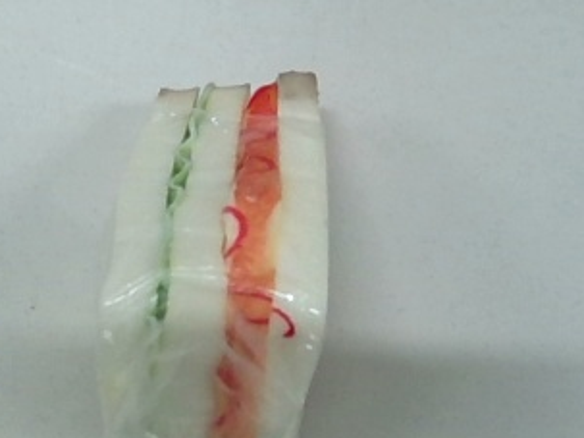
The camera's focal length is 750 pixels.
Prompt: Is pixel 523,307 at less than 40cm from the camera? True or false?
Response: true

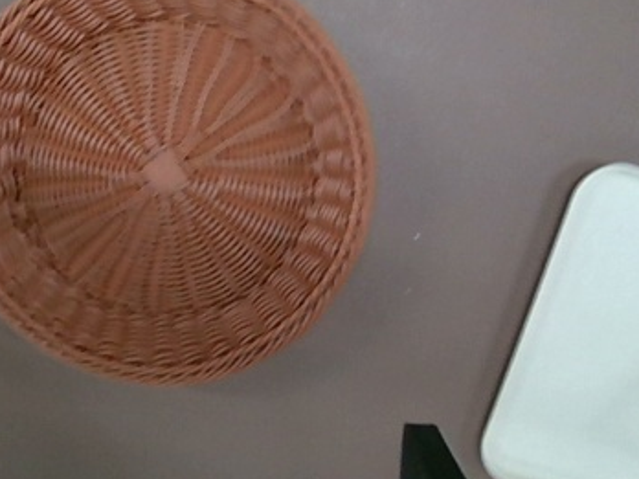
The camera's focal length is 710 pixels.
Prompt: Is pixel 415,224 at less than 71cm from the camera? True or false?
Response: true

